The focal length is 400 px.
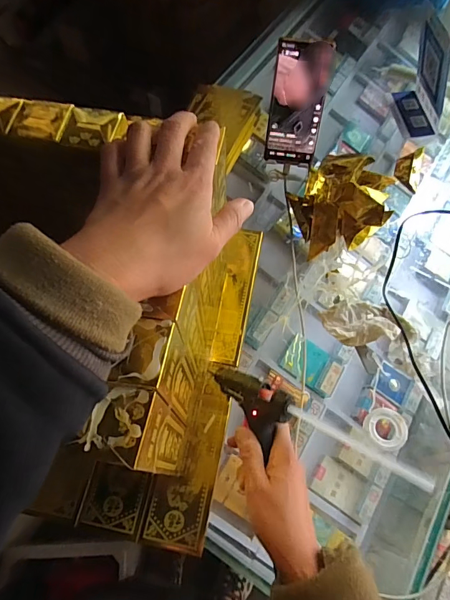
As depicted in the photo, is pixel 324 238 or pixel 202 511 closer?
pixel 202 511

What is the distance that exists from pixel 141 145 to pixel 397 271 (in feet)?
2.018

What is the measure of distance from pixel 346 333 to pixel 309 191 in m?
0.218

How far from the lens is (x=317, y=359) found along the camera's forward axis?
646 mm

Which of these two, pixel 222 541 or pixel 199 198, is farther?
pixel 222 541

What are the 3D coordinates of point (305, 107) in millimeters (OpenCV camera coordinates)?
(114, -273, 562)

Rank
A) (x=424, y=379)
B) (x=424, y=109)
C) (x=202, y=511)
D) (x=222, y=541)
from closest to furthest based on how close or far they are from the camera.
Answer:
(x=202, y=511) < (x=424, y=379) < (x=222, y=541) < (x=424, y=109)

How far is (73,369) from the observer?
0.181 metres

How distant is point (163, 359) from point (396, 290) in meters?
0.624

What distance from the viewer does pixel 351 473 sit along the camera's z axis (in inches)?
24.40

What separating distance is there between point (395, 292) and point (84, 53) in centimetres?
131.7

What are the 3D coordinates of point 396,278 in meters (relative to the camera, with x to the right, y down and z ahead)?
(0.324, -0.041, 0.746)

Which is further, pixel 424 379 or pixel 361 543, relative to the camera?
pixel 361 543

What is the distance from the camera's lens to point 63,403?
7.03 inches

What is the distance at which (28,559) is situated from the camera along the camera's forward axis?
3.197 ft

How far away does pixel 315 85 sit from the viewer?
54.6 cm

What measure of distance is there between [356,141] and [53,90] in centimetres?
106.7

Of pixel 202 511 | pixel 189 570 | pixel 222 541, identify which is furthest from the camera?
pixel 189 570

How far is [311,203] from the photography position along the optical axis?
0.566 metres

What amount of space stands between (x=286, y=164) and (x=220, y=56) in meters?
0.627

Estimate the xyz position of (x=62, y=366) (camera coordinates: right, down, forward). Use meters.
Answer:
(-0.073, 0.030, 0.177)

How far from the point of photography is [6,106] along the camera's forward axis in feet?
1.072

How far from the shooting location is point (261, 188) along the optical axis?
28.27 inches
